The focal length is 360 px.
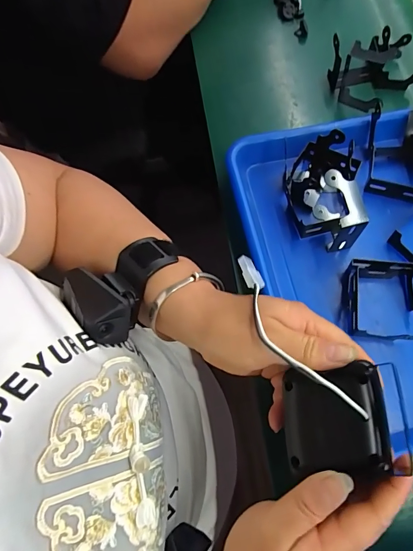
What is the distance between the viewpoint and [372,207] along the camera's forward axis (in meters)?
0.35

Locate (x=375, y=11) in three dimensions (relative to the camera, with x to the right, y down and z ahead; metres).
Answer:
(0.235, -0.360, 0.455)

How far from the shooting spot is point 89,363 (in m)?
0.24

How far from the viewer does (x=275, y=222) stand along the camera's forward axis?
0.36 metres

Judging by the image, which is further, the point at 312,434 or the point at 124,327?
the point at 124,327

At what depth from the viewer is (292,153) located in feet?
1.25

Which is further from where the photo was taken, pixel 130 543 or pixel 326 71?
pixel 326 71

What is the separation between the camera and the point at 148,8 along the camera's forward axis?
0.40 m

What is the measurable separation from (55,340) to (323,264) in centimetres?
24.6

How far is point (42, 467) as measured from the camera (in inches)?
8.33

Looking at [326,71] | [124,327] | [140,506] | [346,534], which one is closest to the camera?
[346,534]

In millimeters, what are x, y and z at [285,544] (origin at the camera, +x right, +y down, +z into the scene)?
(46, 148, 189)

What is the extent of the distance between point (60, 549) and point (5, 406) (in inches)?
3.15

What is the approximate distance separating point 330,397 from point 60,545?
0.17 m

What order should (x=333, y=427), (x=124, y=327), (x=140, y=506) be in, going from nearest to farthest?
(x=333, y=427), (x=140, y=506), (x=124, y=327)

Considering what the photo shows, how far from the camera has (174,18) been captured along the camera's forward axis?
1.397 feet

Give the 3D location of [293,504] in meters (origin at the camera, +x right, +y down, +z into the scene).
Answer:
(0.052, 0.131, 0.196)

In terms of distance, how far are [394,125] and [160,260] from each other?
303 mm

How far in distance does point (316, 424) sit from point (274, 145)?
28.1cm

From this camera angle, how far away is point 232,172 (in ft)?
1.19

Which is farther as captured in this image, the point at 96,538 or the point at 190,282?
the point at 190,282

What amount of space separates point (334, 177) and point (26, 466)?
0.29 m

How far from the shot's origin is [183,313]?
253 millimetres
